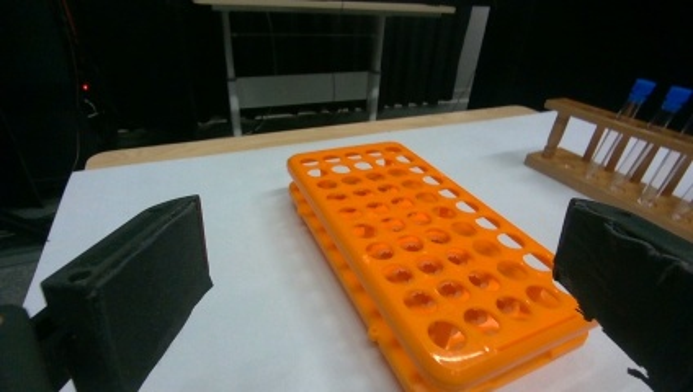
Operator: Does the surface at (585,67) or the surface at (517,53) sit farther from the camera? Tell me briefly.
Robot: The surface at (517,53) sits farther back.
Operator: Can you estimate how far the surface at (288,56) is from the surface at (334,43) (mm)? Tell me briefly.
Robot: It comes to 309 millimeters.
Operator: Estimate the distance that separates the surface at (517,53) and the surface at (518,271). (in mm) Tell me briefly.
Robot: Approximately 1448 millimeters.
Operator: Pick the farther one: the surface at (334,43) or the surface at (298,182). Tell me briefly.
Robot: Probably the surface at (334,43).
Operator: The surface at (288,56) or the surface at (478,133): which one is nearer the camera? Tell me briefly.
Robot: Closer: the surface at (478,133)
